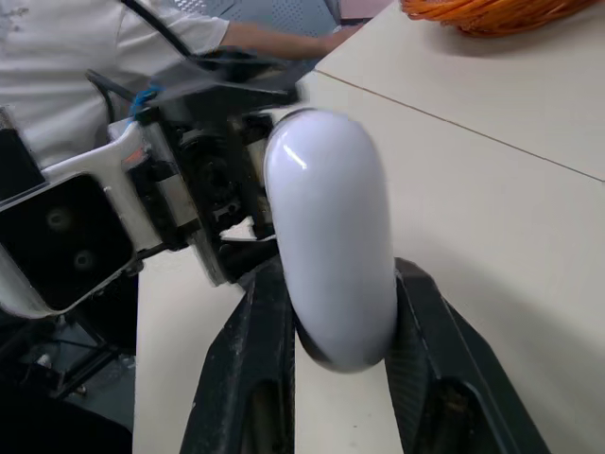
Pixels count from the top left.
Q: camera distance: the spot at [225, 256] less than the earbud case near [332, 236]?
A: no
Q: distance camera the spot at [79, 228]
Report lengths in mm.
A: roughly 137 mm
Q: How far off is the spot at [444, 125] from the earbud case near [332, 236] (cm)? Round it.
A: roughly 33 cm
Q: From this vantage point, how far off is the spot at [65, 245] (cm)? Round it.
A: roughly 13 cm
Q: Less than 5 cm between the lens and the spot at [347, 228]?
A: no
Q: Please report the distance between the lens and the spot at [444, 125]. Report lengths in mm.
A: roughly 353 mm
